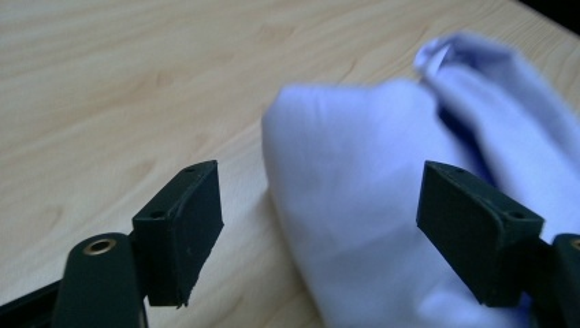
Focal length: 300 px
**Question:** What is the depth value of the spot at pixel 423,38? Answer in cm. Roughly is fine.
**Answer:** It's about 29 cm away.

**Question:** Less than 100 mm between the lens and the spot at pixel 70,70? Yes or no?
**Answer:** No

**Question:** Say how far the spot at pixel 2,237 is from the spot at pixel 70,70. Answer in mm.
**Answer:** I get 117 mm.

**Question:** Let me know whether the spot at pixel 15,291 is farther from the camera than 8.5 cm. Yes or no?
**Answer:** Yes

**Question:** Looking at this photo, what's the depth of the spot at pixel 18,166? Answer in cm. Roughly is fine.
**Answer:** 16 cm, roughly.

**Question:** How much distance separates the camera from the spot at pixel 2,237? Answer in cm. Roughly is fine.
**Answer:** The camera is 14 cm from the spot at pixel 2,237.

